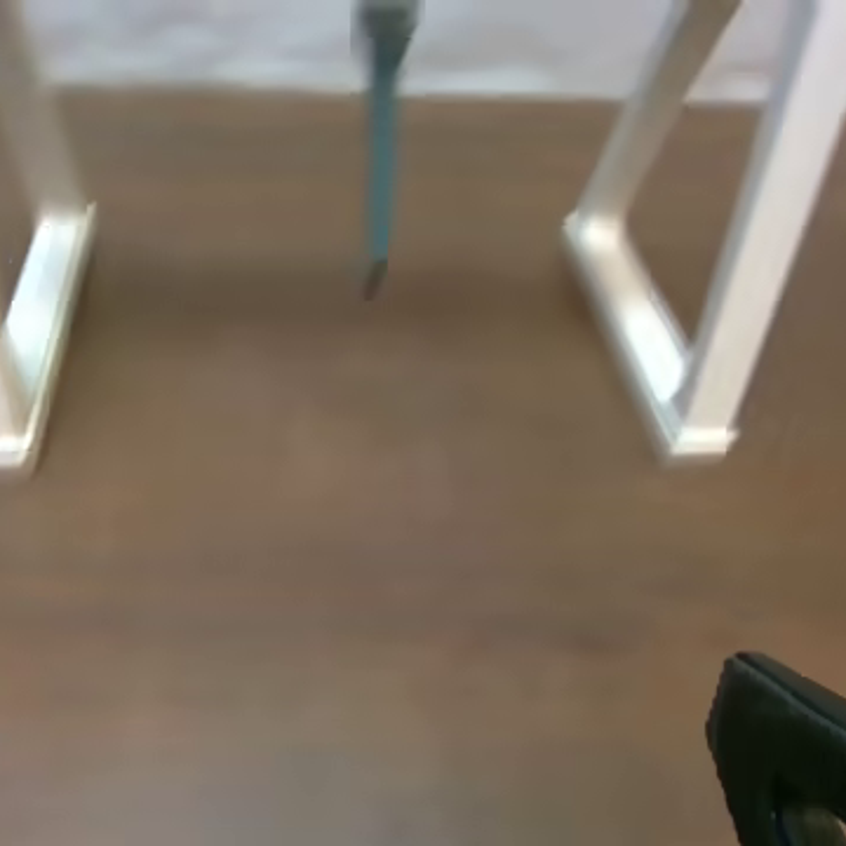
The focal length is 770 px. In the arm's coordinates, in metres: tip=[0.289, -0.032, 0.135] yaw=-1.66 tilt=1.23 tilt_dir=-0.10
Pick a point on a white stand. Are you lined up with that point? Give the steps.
White stand: pixel (687, 377)
Spot straight below the gripper: below the image
Error right in the image ≈ 0.139 m
Error up in the image ≈ 0.184 m
Image right, in the arm's axes = (cos(yaw), sin(yaw)) = (cos(-1.66), sin(-1.66)) = (-0.089, -0.996)
Image up, in the arm's axes = (-sin(yaw), cos(yaw)) = (0.996, -0.089)
Move = error right · image right + error up · image up = 0.139 · (-0.089, -0.996) + 0.184 · (0.996, -0.089) = (0.171, -0.155) m
Target = tip + move = (0.289, -0.032) + (0.171, -0.155) = (0.460, -0.187) m
Distance to move = √(0.171² + (-0.155)²) = 0.231 m
Lined up (within 0.02 m)? 0.231 ≥ 0.02, so no
